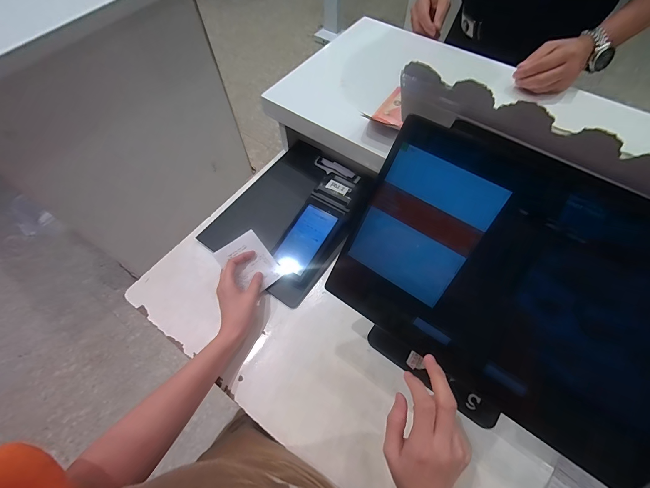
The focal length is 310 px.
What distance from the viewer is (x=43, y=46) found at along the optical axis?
66.4 centimetres

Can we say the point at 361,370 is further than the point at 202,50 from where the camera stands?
No

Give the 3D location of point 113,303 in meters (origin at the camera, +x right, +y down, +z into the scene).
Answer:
(-0.906, 0.256, 1.314)

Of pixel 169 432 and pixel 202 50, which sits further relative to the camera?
pixel 202 50

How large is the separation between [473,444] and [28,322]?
168.1cm

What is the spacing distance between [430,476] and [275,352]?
0.27 m

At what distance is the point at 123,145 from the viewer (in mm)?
1245

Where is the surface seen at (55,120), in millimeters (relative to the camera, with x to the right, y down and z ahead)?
(-795, -363, 906)

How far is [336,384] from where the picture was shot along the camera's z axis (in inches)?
18.22

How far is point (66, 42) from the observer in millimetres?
710

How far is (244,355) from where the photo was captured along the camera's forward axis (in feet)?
1.58

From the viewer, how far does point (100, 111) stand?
103.7 cm

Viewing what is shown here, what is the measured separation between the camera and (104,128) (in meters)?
1.11

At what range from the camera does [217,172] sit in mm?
1501

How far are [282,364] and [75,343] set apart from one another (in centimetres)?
125.5

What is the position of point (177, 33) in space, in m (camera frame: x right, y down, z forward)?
(-0.483, -0.690, 1.005)

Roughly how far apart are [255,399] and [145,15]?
1.04 m

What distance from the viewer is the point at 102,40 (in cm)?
80.2

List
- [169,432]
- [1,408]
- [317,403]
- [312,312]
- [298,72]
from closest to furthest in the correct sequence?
[169,432] → [317,403] → [312,312] → [298,72] → [1,408]

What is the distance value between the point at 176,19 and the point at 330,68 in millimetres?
706

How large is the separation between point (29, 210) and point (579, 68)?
65.52 inches

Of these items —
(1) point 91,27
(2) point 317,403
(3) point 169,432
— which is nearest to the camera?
(3) point 169,432

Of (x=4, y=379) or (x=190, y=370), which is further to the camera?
(x=4, y=379)
